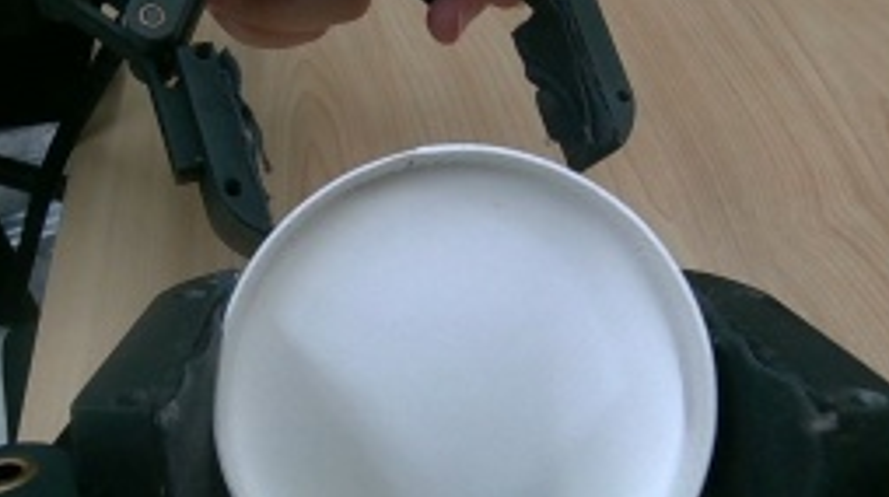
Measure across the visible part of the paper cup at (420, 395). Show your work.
Actual size ~ 5.2 cm
Edges: (218, 395), (712, 395)
Size in the image = 712 - 218 = 494 px
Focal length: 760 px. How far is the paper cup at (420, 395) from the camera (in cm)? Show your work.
Distance = focal length * actual size / size in the image = 760 * 5.2 / 494 = 8.0 cm
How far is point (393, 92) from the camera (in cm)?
36.1
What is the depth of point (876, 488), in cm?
6.8
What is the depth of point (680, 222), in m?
0.275
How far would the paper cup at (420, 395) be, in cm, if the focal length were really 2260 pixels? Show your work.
Distance = focal length * actual size / size in the image = 2260 * 5.2 / 494 = 23.8 cm
